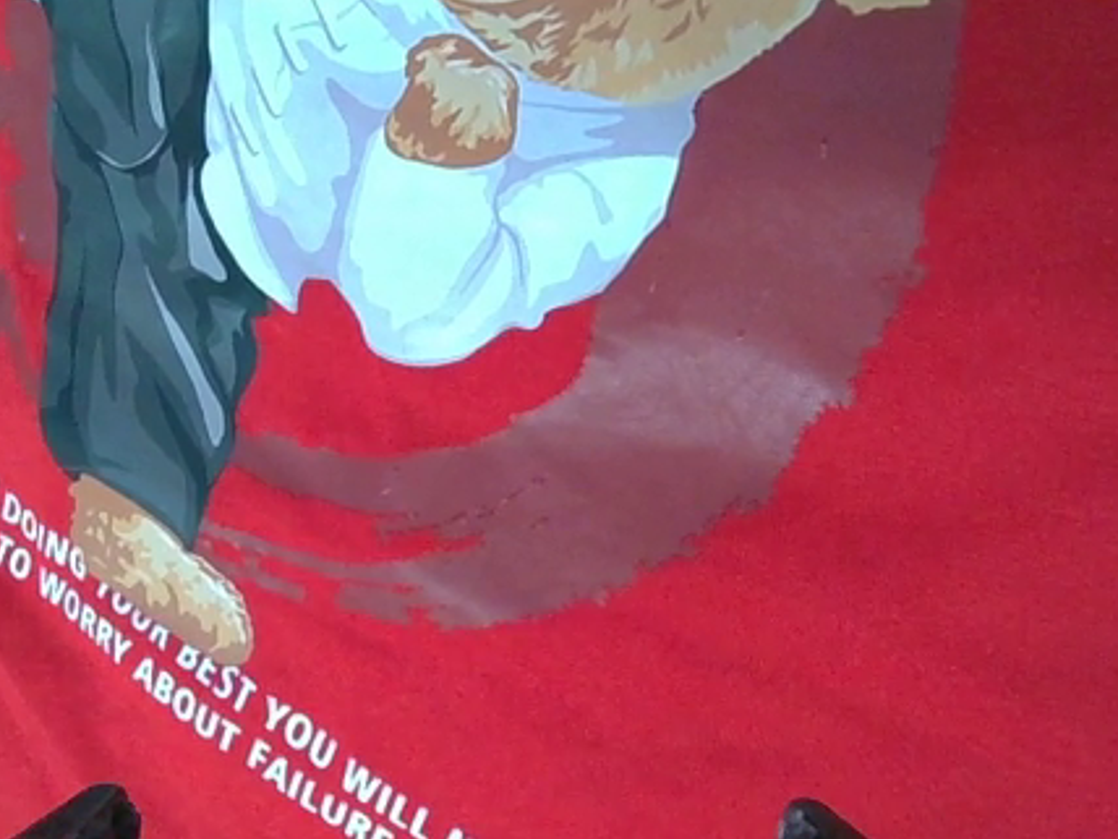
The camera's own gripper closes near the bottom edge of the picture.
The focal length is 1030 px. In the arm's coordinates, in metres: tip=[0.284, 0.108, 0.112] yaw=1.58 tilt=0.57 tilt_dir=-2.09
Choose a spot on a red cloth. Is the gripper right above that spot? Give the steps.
Red cloth: at (986, 625)
Going straight down, the gripper lands at: (732, 565)
Offset right in the picture ≈ 0.041 m
Offset up in the picture ≈ -0.004 m
Picture right, in the arm's axes = (cos(yaw), sin(yaw)) = (cos(1.58), sin(1.58)) = (-0.009, 1.000)
Picture up, in the arm's axes = (-sin(yaw), cos(yaw)) = (-1.000, -0.009)
Move = offset right · picture right + offset up · picture up = 0.041 · (-0.009, 1.000) + (-0.004) · (-1.000, -0.009) = (0.004, 0.041) m
Target = tip + move = (0.284, 0.108) + (0.004, 0.041) = (0.288, 0.149) m
Distance to move = √(0.004² + 0.041²) = 0.041 m
Lined up (within 0.02 m)? 0.041 ≥ 0.02, so no
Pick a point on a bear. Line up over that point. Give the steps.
Bear: at (406, 84)
Going straight down, the gripper lands at: (732, 565)
Offset right in the picture ≈ -0.064 m
Offset up in the picture ≈ 0.087 m
Picture right, in the arm's axes = (cos(yaw), sin(yaw)) = (cos(1.58), sin(1.58)) = (-0.009, 1.000)
Picture up, in the arm's axes = (-sin(yaw), cos(yaw)) = (-1.000, -0.009)
Move = offset right · picture right + offset up · picture up = -0.064 · (-0.009, 1.000) + 0.087 · (-1.000, -0.009) = (-0.086, -0.065) m
Target = tip + move = (0.284, 0.108) + (-0.086, -0.065) = (0.198, 0.043) m
Distance to move = √((-0.086)² + (-0.065)²) = 0.108 m
Lined up already (within 0.02 m)? 0.108 ≥ 0.02, so no
